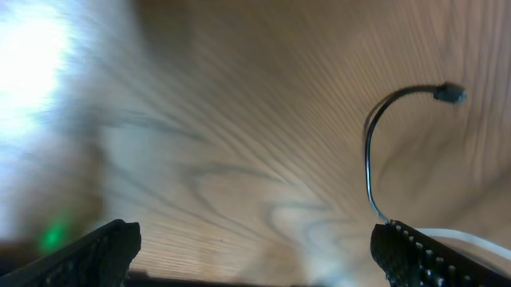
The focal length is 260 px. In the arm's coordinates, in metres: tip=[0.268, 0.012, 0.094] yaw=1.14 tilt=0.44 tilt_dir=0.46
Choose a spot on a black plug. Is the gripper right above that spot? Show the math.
Black plug: pixel (449, 92)
Where the gripper would land: (201, 92)
Gap right in the picture ≈ 0.248 m
Gap up in the picture ≈ -0.043 m
Picture right, in the arm's axes = (cos(yaw), sin(yaw)) = (cos(1.14), sin(1.14)) = (0.418, 0.909)
Picture up, in the arm's axes = (-sin(yaw), cos(yaw)) = (-0.909, 0.418)
Move = gap right · picture right + gap up · picture up = 0.248 · (0.418, 0.909) + (-0.043) · (-0.909, 0.418) = (0.143, 0.207) m
Goal = tip + move = (0.268, 0.012) + (0.143, 0.207) = (0.411, 0.219) m
Length of the move = √(0.143² + 0.207²) = 0.252 m
Lined up (within 0.02 m)? 0.252 ≥ 0.02, so no
